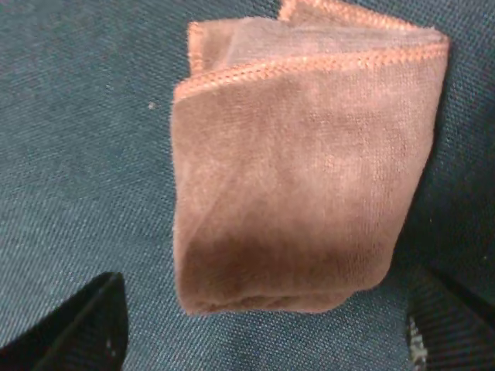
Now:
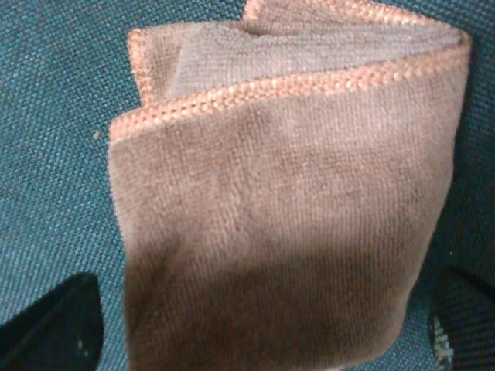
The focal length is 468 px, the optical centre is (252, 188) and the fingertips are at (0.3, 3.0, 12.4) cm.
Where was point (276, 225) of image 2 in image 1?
[298, 167]
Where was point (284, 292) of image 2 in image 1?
[299, 224]
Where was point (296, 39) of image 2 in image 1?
[322, 28]
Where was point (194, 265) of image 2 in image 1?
[235, 191]
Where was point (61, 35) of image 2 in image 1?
[132, 24]
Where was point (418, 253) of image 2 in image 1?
[403, 200]
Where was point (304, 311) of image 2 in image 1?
[314, 240]
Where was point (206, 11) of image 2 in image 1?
[249, 13]
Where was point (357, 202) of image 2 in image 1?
[360, 152]
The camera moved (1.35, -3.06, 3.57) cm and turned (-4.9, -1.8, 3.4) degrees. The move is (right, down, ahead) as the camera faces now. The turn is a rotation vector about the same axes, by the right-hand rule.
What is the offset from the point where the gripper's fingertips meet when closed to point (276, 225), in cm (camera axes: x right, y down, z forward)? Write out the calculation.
Same point in image 1: (298, 167)
Lens distortion: small
With the camera's turn undone = (298, 167) rotated by (4.9, 1.8, -3.4) degrees = (311, 123)
Disparity in y = 123 − 225 = -102 px
Pixels from centre = 123 − 188 = -65 px
Depth = (focal length × move down − pixels from centre × move ahead) / disparity = (468 × (-3.06) − (-65) × 3.57) / (-102) = (-1432.08 − (-232.05)) / (-102) = -1200.03 / (-102) = 11.8 cm
Right of the camera = (x − centre x) × depth / focal length = (276 − 252) × 11.8 / 468 = 0.6 cm
Down from the camera = (y − centre y) × depth / focal length = (225 − 188) × 11.8 / 468 = 0.9 cm
Offset = (right, down, depth) − fingertips = (0.6, 0.9, 11.8) − (0.3, 3.0, 12.4) = (0.3, -2.1, -0.6) cm
Between the fingers? no
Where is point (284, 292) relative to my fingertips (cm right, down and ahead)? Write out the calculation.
Same point in image 1: (299, 224)
Lens distortion: small
With the camera's turn undone = (299, 224) rotated by (4.9, 1.8, -3.4) degrees = (315, 181)
Disparity in y = 181 − 292 = -111 px
Pixels from centre = 181 − 188 = -7 px
Depth = (focal length × move down − pixels from centre × move ahead) / disparity = (468 × (-3.06) − (-7) × 3.57) / (-111) = (-1432.08 − (-24.99)) / (-111) = -1407.09 / (-111) = 12.7 cm
Right of the camera = (x − centre x) × depth / focal length = (284 − 252) × 12.7 / 468 = 0.9 cm
Down from the camera = (y − centre y) × depth / focal length = (292 − 188) × 12.7 / 468 = 2.8 cm
Offset = (right, down, depth) − fingertips = (0.9, 2.8, 12.7) − (0.3, 3.0, 12.4) = (0.6, -0.2, 0.3) cm
Between the fingers? yes
